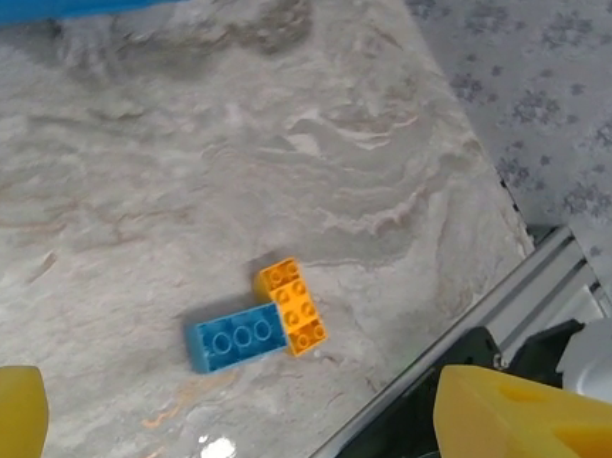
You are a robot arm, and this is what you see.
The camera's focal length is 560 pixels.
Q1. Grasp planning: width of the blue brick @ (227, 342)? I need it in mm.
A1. 31 millimetres

